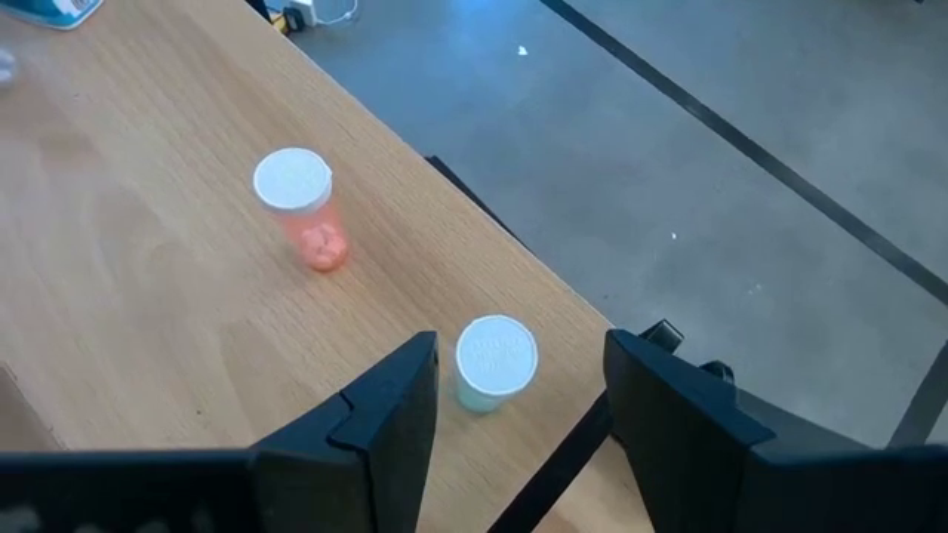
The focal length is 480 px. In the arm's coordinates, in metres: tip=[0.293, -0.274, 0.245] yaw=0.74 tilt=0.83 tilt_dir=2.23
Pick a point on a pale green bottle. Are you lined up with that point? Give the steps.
Pale green bottle: at (493, 363)
Spot straight below the gripper: (506, 392)
Error right in the picture ~ -0.004 m
Error up in the picture ~ 0.009 m
Picture right, in the arm's axes = (cos(yaw), sin(yaw)) = (cos(0.74), sin(0.74)) = (0.738, 0.674)
Picture up, in the arm's axes = (-sin(yaw), cos(yaw)) = (-0.674, 0.738)
Move = error right * picture right + error up * picture up = -0.004 * (0.738, 0.674) + 0.009 * (-0.674, 0.738) = (-0.009, 0.004) m
Target = tip + move = (0.293, -0.274) + (-0.009, 0.004) = (0.284, -0.270) m
Distance to move = sqrt((-0.009)**2 + 0.004**2) = 0.010 m
Lined up (within 0.02 m)? 0.010 < 0.02, so yes
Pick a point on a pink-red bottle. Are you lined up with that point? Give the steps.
Pink-red bottle: at (302, 208)
Spot straight below the gripper: (506, 392)
Error right in the picture ~ -0.072 m
Error up in the picture ~ 0.063 m
Picture right, in the arm's axes = (cos(yaw), sin(yaw)) = (cos(0.74), sin(0.74)) = (0.738, 0.674)
Picture up, in the arm's axes = (-sin(yaw), cos(yaw)) = (-0.674, 0.738)
Move = error right * picture right + error up * picture up = -0.072 * (0.738, 0.674) + 0.063 * (-0.674, 0.738) = (-0.096, -0.002) m
Target = tip + move = (0.293, -0.274) + (-0.096, -0.002) = (0.197, -0.276) m
Distance to move = sqrt((-0.096)**2 + (-0.002)**2) = 0.096 m
Lined up (within 0.02 m)? 0.096 >= 0.02, so no
